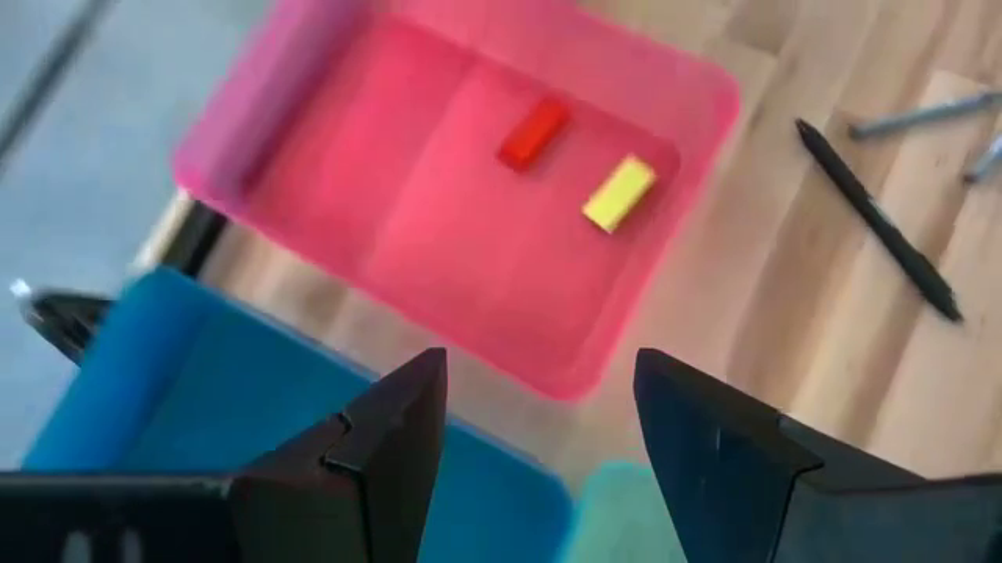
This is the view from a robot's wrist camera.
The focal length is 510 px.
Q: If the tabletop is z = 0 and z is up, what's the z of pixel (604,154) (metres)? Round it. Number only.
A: 0.00
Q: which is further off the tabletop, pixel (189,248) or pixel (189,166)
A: pixel (189,166)
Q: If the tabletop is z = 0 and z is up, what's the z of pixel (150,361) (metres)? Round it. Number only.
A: 0.03
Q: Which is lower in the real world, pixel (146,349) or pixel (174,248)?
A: pixel (174,248)
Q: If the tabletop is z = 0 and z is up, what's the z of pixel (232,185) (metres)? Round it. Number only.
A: 0.02
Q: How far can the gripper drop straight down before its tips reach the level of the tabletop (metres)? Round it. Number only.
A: 0.20
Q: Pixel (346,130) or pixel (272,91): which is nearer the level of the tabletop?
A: pixel (346,130)
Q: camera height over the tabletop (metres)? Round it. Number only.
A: 0.31
